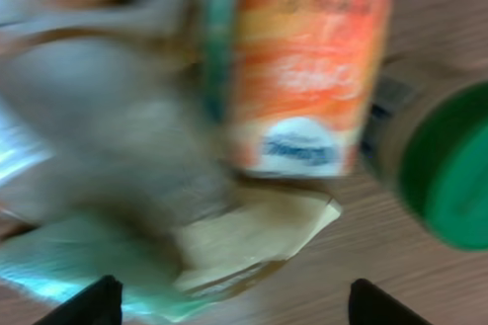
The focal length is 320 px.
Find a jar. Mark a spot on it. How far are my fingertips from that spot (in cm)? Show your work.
Where the fingertips would meet: pixel (242, 294), depth ≈ 9.5 cm
Jar: pixel (461, 142), depth ≈ 11.0 cm
Ahead = object depth - fingertip depth = 11.0 - 9.5 = 1.5 cm
Right of the fingertips ≈ 7.6 cm
Down from the fingertips ≈ -4.7 cm
Straight-line distance = √(ahead² + right² + down²) = √(1.5² + 7.6² + (-4.7)²) = 9.1 cm
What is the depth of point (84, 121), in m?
0.158
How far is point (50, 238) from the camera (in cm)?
17.3
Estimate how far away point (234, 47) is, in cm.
11.6
